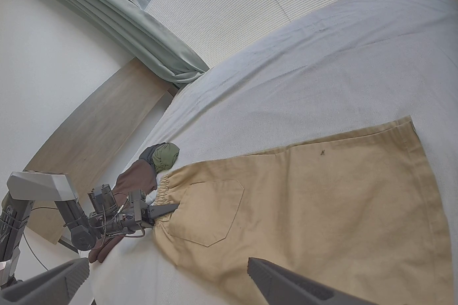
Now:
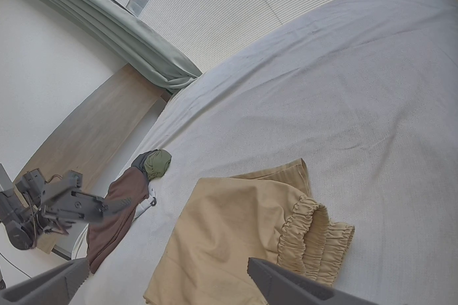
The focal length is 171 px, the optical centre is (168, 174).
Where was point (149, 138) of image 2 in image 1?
[156, 131]
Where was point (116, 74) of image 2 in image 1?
[124, 67]
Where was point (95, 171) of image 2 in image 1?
[102, 163]
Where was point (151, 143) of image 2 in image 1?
[158, 136]
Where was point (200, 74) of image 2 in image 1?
[207, 69]
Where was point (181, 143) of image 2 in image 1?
[189, 137]
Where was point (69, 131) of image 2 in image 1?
[77, 124]
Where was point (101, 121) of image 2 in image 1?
[108, 115]
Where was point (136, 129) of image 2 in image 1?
[143, 123]
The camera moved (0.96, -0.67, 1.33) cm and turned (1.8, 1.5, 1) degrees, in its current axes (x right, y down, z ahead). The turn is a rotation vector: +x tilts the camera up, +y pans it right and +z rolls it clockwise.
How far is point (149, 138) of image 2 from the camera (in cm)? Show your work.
Match in image 1: (156, 131)
Lens distortion: small
Corrected for the turn = (156, 131) rotated by (-1.8, -1.5, -1) degrees = (151, 137)
Parallax in x = 151 − 149 = 2 px, too small to triangulate
Depth by eye ≈ 100.8 cm
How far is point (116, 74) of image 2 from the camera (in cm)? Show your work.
Match in image 1: (124, 67)
Lens distortion: too large to triangulate
Depth by eye ≈ 118.0 cm
